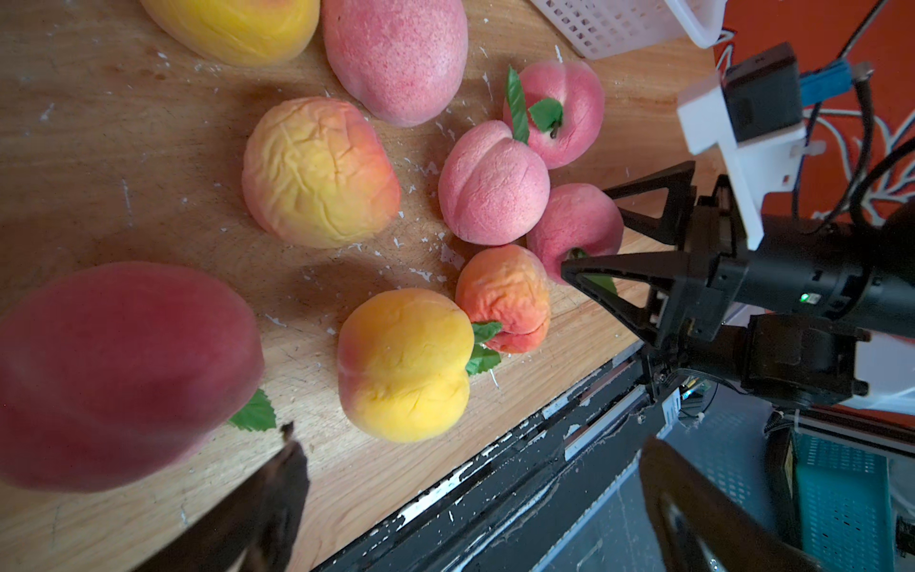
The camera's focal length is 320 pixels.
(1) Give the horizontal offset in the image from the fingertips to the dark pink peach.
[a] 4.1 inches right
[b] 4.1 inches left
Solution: b
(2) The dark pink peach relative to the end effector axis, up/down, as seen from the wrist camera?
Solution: 0.8 inches up
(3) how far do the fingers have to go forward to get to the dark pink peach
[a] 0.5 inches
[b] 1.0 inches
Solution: a
